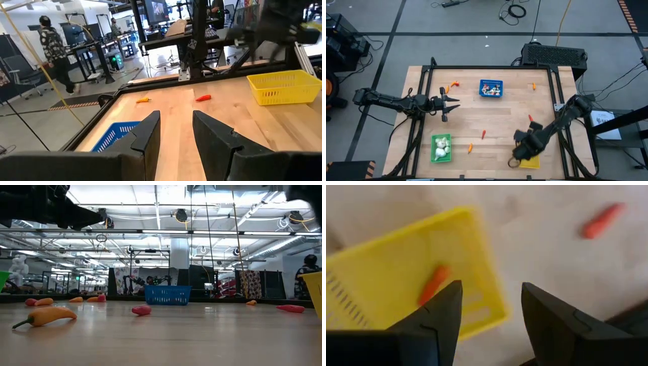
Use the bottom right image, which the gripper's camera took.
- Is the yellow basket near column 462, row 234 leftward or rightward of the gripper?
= left
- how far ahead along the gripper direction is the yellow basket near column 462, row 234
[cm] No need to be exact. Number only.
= 10
